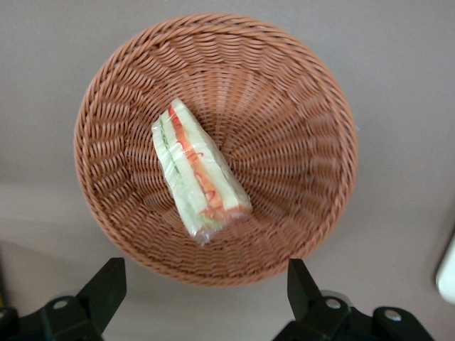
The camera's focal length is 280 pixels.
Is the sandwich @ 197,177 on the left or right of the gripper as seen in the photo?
left
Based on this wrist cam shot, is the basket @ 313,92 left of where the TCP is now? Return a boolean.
False
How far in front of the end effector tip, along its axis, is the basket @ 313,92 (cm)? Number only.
13.0
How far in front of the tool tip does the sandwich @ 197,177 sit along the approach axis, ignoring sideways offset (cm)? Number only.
7.9
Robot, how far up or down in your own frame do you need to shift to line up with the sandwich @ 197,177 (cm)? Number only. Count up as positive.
+3.7
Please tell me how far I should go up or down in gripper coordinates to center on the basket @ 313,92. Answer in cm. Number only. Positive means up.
+11.3
